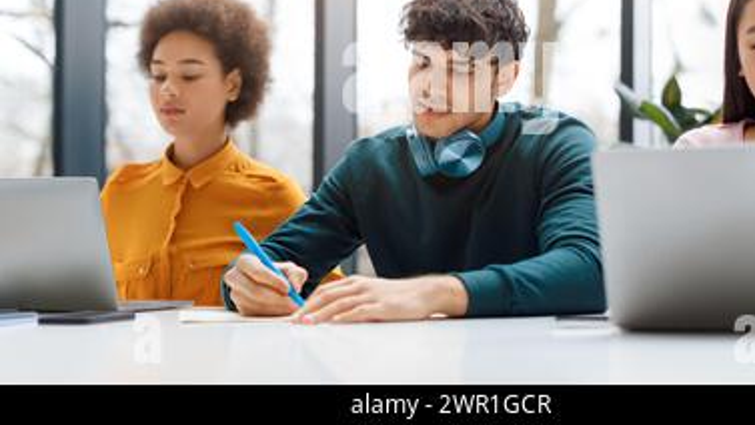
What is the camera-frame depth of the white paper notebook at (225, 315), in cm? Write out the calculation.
Opposite edges: (177, 318), (285, 318)
Real span parallel to the image plane ≈ 15.2 cm
Span in pixels = 285 - 177 = 108 px
Focal length ≈ 1310 px
Distance = focal length × real span / span in pixels = 1310 × 15.2 / 108 = 184.4 cm
